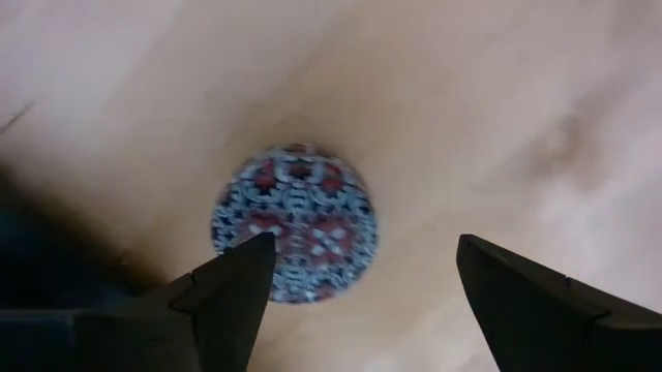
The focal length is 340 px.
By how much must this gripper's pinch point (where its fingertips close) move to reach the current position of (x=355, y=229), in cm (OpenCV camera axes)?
(-0.2, -0.3, 2.1)

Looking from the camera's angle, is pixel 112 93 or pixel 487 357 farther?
pixel 487 357

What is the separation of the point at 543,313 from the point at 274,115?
4.71 inches

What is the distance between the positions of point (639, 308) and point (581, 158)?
12.4 cm

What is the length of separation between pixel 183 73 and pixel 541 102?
0.517 ft

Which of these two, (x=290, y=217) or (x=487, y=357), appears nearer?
(x=290, y=217)

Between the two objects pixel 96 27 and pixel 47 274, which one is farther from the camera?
pixel 47 274

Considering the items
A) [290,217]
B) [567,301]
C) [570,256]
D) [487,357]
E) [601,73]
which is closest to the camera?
[567,301]

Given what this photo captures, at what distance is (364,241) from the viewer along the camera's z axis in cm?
13.3

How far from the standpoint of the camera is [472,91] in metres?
0.147

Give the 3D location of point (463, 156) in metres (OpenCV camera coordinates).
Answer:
(0.062, -0.016, 0.158)

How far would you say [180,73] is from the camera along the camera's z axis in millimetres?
138

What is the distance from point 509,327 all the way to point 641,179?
150mm

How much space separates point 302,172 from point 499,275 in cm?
7.3

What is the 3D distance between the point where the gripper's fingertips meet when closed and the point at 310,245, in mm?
28

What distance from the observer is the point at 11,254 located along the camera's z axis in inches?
6.26

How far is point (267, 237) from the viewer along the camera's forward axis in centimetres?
10.1

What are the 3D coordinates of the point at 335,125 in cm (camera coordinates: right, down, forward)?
(0.1, -2.9, 15.0)

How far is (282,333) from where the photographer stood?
19.1 cm

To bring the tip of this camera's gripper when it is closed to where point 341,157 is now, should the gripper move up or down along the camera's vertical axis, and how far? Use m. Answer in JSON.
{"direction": "up", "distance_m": 0.034}

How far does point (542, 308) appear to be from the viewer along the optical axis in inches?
2.68

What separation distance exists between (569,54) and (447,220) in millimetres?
91

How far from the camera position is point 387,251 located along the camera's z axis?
6.90 inches

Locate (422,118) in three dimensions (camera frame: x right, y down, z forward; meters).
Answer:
(0.040, -0.032, 0.150)

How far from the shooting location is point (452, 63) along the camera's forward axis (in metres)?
0.143

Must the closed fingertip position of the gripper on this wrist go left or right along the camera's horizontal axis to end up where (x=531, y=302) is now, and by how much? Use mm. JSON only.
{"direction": "right", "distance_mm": 32}

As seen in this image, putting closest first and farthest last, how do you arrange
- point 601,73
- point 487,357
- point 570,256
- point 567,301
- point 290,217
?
point 567,301
point 290,217
point 601,73
point 570,256
point 487,357
